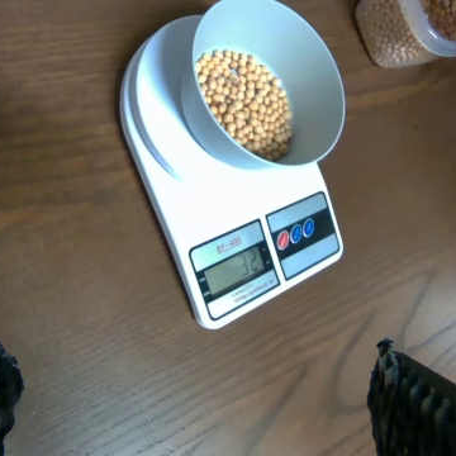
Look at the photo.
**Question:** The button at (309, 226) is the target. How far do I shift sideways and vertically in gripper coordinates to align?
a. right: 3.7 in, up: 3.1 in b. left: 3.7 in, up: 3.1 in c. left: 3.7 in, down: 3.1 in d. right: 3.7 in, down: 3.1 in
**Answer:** d

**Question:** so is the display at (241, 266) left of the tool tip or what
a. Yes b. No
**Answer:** b

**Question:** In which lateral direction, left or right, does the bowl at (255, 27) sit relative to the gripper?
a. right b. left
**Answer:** a

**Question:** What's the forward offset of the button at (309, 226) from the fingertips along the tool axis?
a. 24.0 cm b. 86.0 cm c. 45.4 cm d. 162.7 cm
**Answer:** a

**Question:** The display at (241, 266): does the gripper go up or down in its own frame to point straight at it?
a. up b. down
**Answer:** b

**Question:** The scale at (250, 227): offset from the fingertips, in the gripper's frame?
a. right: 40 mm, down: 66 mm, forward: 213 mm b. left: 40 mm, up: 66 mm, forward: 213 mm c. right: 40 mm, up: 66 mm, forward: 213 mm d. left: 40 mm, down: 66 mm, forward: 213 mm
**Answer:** a

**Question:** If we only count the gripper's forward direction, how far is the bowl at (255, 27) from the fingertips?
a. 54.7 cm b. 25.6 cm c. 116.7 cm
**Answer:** b

